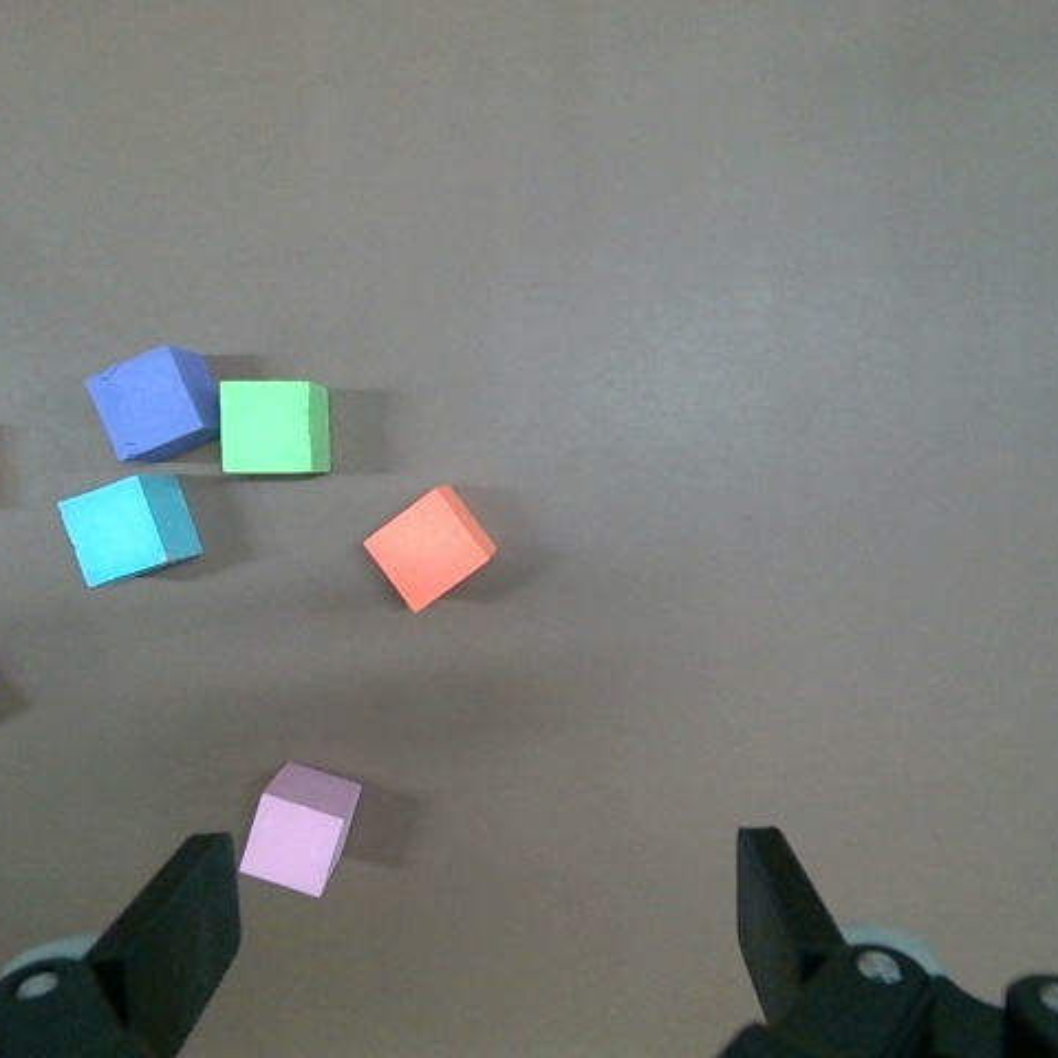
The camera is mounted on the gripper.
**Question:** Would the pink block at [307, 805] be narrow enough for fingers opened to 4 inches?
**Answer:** yes

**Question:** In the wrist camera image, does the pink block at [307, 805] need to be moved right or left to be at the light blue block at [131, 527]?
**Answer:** left

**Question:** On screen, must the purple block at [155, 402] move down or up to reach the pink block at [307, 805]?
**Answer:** down

